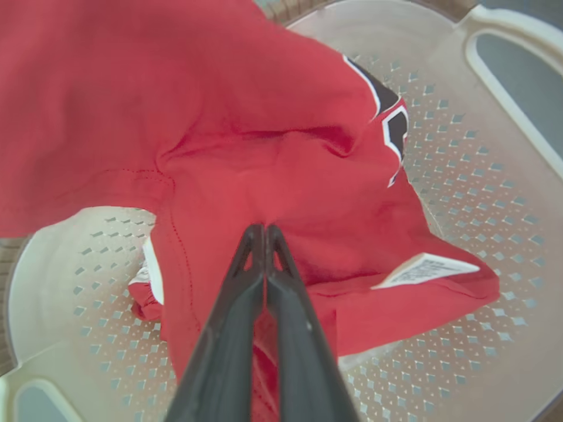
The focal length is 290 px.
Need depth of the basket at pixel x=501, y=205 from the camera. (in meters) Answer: Looks like 0.173 m.
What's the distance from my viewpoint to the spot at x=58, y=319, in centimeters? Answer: About 16.3 cm from the camera.
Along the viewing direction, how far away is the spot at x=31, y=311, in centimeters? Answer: Somewhere near 14.8 cm.
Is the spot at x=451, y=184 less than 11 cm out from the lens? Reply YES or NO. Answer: NO
